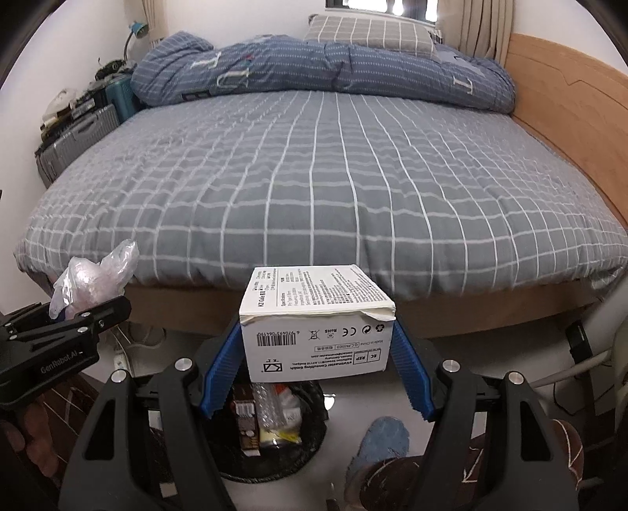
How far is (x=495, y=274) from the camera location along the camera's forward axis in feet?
0.83

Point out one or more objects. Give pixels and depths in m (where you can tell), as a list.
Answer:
- white printed box (314, 310): 0.097 m
- blue slipper (385, 436): 0.461 m
- bag (94, 271)

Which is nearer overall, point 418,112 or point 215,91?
point 418,112

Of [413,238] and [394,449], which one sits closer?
[413,238]

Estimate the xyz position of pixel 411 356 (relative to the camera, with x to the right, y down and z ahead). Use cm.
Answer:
(3.4, 3.7, 8.0)

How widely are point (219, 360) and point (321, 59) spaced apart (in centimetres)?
98.0

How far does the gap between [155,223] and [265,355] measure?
0.847 ft

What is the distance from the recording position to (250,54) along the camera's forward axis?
0.68 m

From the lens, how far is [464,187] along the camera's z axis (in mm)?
321

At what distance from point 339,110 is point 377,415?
84.1 cm

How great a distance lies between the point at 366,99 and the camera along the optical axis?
2.419 ft

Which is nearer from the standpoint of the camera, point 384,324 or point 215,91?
point 384,324

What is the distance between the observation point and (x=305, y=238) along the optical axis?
0.810 feet

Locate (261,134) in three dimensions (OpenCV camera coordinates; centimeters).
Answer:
(-11.6, -24.2, 42.9)

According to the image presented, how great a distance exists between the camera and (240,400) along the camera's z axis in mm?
431

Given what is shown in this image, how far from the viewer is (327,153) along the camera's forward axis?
36.2 cm

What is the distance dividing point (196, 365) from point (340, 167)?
307mm

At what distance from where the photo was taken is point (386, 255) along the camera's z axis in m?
0.25
